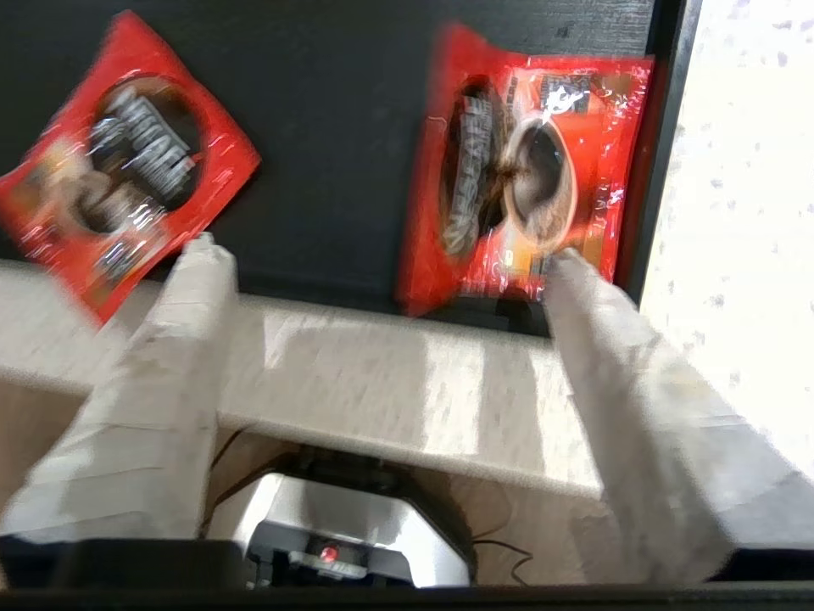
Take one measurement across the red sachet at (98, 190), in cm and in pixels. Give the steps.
Actual size ≈ 7.9 cm
Edge pixels: (35, 260), (197, 82)
Size in pixels = √((197 − 35)² + (260 − 82)²) = 241 px
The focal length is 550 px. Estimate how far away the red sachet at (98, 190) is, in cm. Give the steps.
Depth = focal length × actual size / size in pixels = 550 × 7.9 / 241 = 18.0 cm
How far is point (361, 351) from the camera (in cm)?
17.6
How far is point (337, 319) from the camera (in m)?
0.177
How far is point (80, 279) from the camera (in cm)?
17.5
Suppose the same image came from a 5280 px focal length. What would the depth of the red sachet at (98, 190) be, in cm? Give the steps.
Depth = focal length × actual size / size in pixels = 5280 × 7.9 / 241 = 173.1 cm
